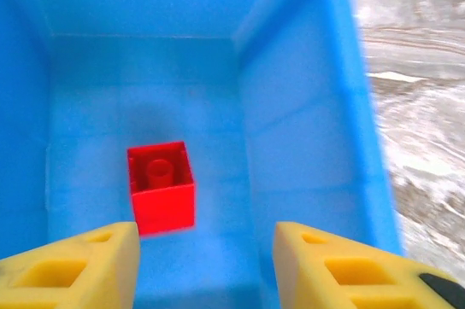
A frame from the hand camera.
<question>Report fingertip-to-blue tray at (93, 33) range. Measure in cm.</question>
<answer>17.0</answer>
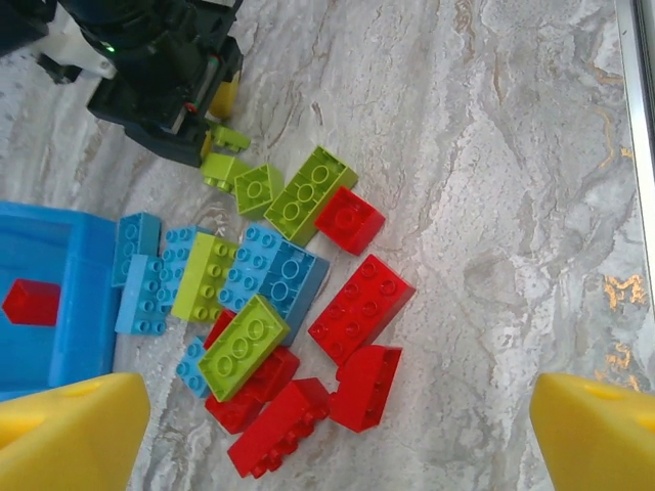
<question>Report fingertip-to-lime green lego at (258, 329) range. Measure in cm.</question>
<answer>16.9</answer>
